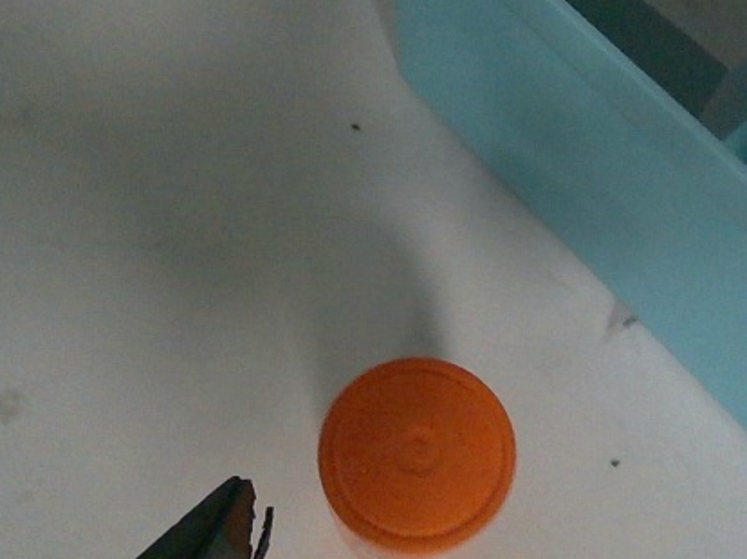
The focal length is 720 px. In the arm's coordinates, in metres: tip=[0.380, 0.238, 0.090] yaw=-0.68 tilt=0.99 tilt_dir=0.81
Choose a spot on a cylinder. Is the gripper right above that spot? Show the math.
Cylinder: at (417, 458)
Spot straight below the gripper: (455, 553)
Error right in the image ~ -0.010 m
Error up in the image ~ 0.020 m
Image right, in the arm's axes = (cos(yaw), sin(yaw)) = (cos(-0.68), sin(-0.68)) = (0.778, -0.629)
Image up, in the arm's axes = (-sin(yaw), cos(yaw)) = (0.629, 0.778)
Move = error right * image right + error up * image up = -0.010 * (0.778, -0.629) + 0.020 * (0.629, 0.778) = (0.005, 0.022) m
New position = tip + move = (0.380, 0.238) + (0.005, 0.022) = (0.385, 0.260) m
Length of the move = sqrt(0.005**2 + 0.022**2) = 0.023 m
Lined up (within 0.02 m)? 0.023 >= 0.02, so no
